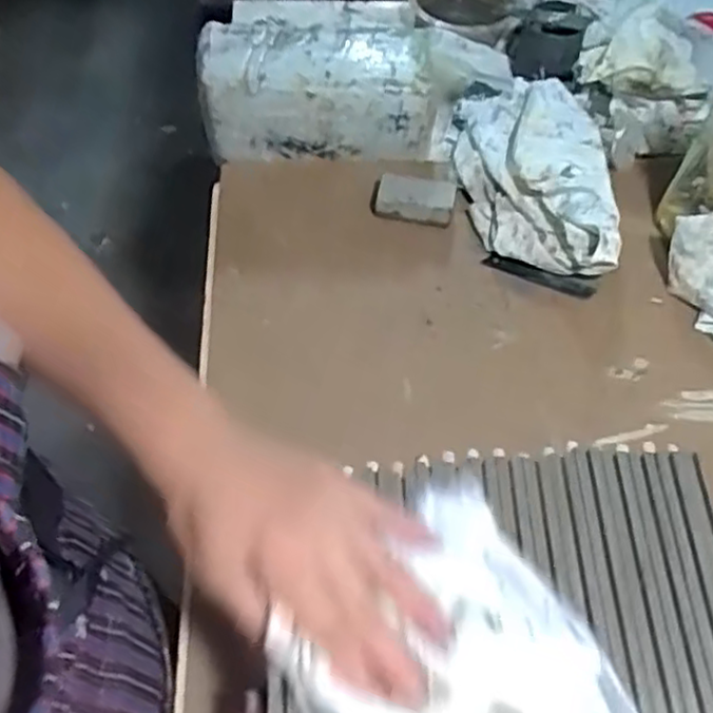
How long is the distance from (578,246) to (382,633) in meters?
0.42

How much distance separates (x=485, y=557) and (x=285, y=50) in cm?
55.2

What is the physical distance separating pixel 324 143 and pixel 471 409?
0.31 metres

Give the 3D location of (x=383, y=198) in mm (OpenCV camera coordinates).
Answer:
(25, -149, 723)

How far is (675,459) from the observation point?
1.472 ft

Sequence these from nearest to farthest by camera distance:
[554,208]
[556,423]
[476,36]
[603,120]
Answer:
[556,423] → [554,208] → [603,120] → [476,36]

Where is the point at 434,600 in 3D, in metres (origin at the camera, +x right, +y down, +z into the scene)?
(0.039, 0.122, 0.383)

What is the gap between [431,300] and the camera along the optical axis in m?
0.67

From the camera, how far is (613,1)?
1019 millimetres

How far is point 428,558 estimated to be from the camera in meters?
0.40

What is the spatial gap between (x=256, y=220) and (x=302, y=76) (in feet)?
0.47

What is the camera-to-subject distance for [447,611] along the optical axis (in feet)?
1.25

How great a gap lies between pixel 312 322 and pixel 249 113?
23.2 cm

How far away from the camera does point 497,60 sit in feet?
3.03

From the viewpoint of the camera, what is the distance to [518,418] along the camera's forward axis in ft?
1.97

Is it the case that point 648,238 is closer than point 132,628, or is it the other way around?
point 132,628

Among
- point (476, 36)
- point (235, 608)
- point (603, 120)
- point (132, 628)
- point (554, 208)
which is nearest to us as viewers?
point (235, 608)

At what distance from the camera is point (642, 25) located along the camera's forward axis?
2.699 ft

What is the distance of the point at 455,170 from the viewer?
2.471 ft

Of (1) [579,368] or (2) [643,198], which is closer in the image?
(1) [579,368]

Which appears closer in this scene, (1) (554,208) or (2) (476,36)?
(1) (554,208)

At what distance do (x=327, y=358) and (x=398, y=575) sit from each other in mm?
282

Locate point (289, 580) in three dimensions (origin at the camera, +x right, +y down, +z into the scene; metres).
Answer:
(-0.031, 0.105, 0.359)
